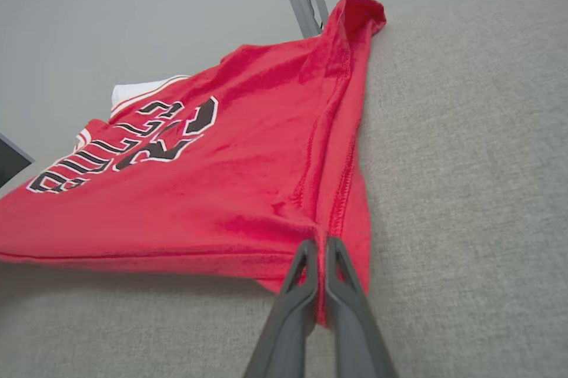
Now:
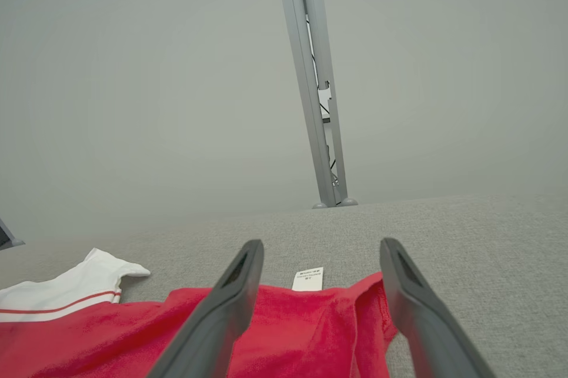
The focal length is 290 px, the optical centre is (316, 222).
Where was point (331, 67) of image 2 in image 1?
out of view
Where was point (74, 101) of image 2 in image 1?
[40, 5]
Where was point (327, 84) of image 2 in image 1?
out of view
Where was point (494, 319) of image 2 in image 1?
[447, 48]
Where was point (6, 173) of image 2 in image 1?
[11, 104]
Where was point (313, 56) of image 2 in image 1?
out of view
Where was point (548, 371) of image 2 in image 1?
[486, 63]
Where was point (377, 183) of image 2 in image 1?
hidden
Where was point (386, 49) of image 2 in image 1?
out of view
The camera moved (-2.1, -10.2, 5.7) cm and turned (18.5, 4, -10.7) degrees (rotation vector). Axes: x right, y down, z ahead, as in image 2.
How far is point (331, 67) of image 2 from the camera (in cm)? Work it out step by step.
In image 1: out of view, so can't triangulate
Estimated depth ≈ 57.3 cm
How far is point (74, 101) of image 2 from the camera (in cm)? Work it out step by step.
In image 1: (40, 5)
Lens distortion: too large to triangulate
Estimated depth ≈ 65.0 cm
